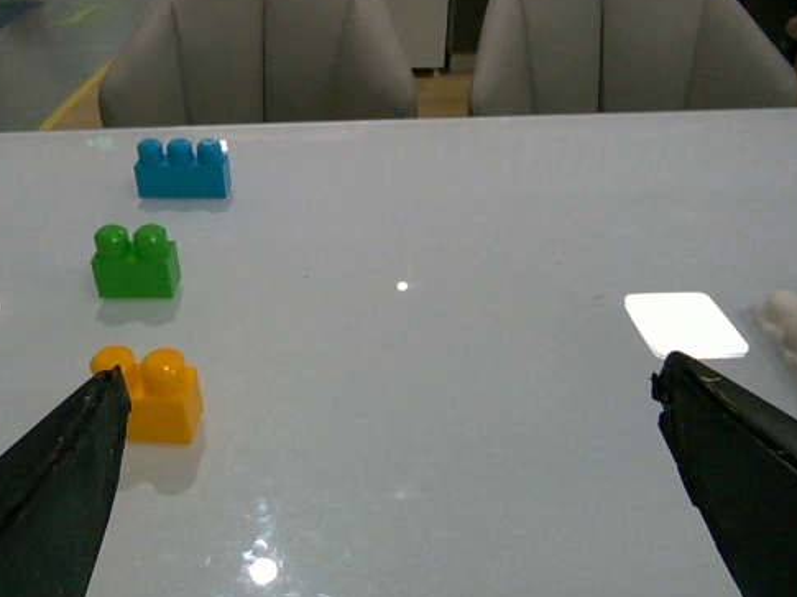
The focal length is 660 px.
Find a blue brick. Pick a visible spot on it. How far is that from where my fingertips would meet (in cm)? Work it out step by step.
Where the fingertips would meet: pixel (372, 360), depth: about 10.2 cm
Blue brick: pixel (175, 171), depth: about 68.9 cm
Ahead = object depth - fingertip depth = 68.9 - 10.2 = 58.7 cm
Right of the fingertips: about -15.6 cm
Down from the fingertips: about -7.4 cm
Straight-line distance = sqrt(ahead^2 + right^2 + down^2) = sqrt(58.7^2 + (-15.6)^2 + (-7.4)^2) = 61.2 cm
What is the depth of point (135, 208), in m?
0.696
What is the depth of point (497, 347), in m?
0.484
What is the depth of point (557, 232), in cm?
62.4
